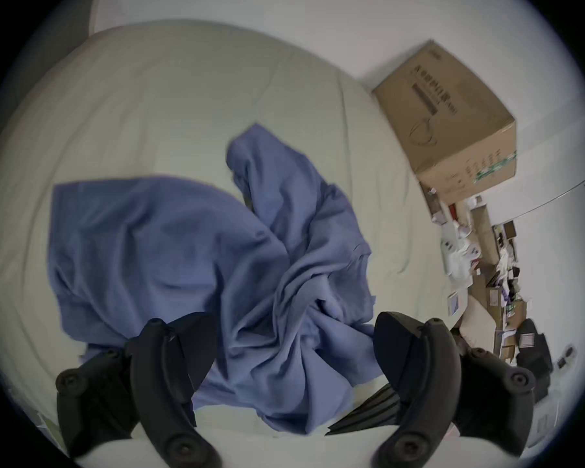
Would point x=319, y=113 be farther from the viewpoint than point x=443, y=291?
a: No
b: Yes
a
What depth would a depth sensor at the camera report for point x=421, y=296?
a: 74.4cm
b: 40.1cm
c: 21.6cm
b
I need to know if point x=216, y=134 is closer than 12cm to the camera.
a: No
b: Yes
a
